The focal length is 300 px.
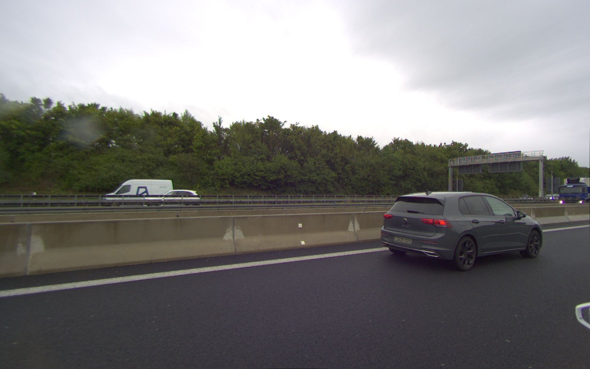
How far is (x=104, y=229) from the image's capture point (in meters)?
5.61

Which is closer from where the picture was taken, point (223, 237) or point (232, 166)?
point (223, 237)

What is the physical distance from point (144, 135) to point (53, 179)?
44.0ft

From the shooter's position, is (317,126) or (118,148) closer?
(118,148)

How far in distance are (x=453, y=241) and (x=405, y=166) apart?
61287 mm

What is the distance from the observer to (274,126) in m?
53.2

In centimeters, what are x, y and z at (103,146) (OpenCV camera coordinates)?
(-2603, -519, 4062)

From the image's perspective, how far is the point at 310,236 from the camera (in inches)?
304

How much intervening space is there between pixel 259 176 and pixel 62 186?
2394 cm

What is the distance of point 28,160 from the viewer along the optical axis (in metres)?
35.3

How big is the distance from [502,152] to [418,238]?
6321 cm

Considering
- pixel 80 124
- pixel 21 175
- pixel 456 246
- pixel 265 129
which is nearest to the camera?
pixel 456 246

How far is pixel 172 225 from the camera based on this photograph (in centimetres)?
613

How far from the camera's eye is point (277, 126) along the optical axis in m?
51.1

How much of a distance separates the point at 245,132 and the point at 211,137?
5098 mm

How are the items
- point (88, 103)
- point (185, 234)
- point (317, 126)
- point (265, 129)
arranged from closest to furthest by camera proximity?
point (185, 234), point (88, 103), point (265, 129), point (317, 126)

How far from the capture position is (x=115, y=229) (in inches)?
224

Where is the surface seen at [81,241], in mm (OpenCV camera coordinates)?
(-3844, 931, 5385)

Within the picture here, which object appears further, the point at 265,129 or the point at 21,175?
the point at 265,129

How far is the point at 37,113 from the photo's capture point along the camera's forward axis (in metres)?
36.8

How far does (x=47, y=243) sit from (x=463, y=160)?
67.9 meters

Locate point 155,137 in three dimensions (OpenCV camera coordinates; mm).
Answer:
(-20706, -6865, 44148)

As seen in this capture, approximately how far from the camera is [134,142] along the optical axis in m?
42.0
